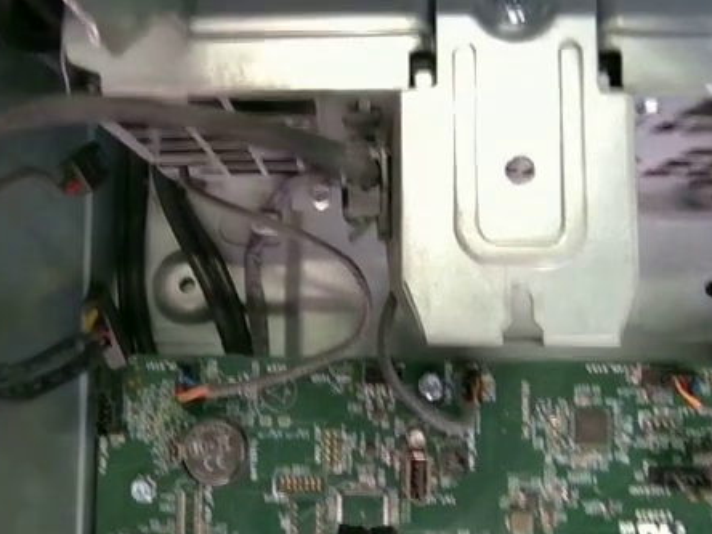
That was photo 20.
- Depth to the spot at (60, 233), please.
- ~182 mm
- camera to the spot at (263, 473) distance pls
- ~205 mm
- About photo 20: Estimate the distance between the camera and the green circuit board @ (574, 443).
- ~209 mm
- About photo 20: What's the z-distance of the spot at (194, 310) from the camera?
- ~222 mm
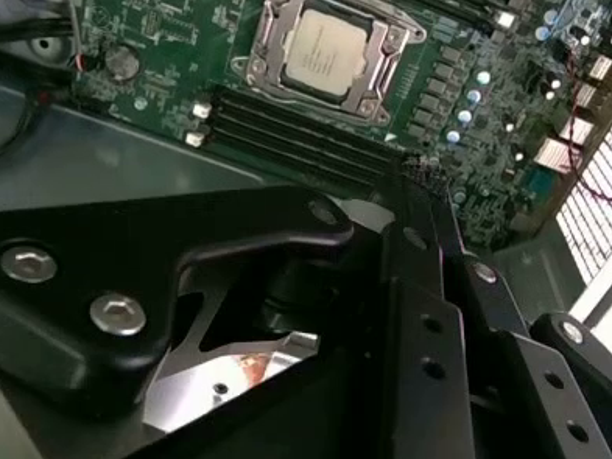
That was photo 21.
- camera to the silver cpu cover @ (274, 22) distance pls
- ~361 mm
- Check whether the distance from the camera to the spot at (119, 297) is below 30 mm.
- no
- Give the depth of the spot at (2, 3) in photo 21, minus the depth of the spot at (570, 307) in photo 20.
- 267 mm
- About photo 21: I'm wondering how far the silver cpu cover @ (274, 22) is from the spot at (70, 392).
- ~320 mm
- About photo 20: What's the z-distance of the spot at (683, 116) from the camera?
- ~154 mm
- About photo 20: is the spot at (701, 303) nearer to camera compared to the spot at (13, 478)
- no
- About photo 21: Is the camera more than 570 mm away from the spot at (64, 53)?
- no
